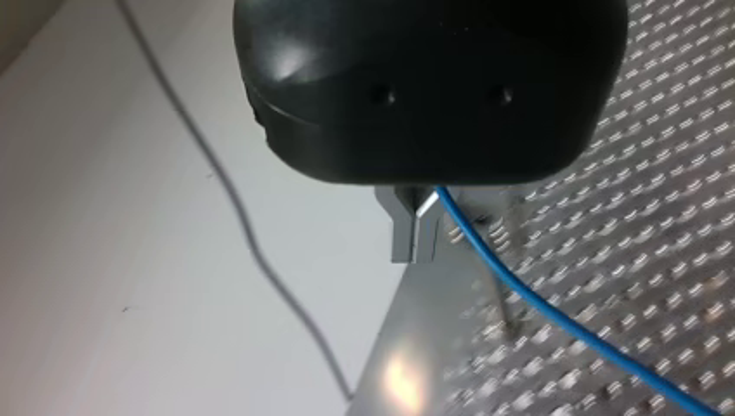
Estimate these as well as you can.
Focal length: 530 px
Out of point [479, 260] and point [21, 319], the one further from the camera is point [21, 319].
